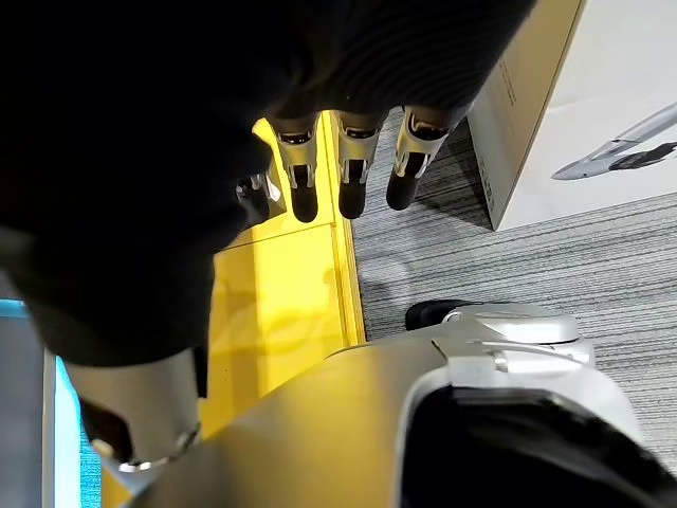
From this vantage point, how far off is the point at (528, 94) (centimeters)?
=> 26
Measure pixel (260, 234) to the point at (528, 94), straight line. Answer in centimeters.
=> 33
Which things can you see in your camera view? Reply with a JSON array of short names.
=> ["black and silver robot fingers", "shiny silver and white robot part", "yellow surface", "white box with a printed picture", "grey striped carpet", "bright blue edge"]
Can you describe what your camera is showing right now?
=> A dark robotic hand with metallic, black-tipped fingers hangs over a yellow surface, with a shiny robot part below it and a white printed box on a grey striped carpet to the right.
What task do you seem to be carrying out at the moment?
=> It isn't clear what the task is, as my hand is over a yellow surface and doesn't plainly hold anything.
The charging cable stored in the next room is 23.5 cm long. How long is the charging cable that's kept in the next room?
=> The charging cable is 23.5 cm long.
